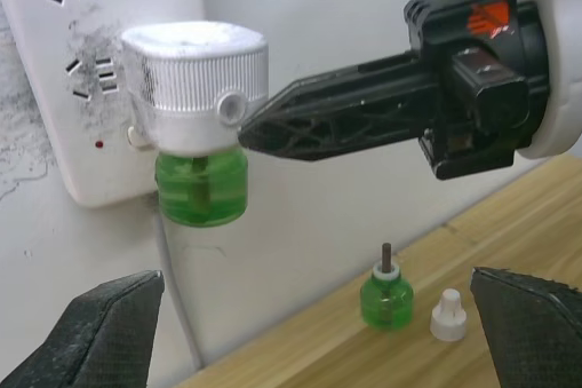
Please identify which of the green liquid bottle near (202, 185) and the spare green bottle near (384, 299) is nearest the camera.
green liquid bottle
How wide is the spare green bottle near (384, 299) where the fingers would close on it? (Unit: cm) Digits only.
4.0
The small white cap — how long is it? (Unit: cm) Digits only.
4.2
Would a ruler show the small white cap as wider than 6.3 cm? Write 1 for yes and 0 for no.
0
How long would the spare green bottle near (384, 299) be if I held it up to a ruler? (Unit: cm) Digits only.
7.2
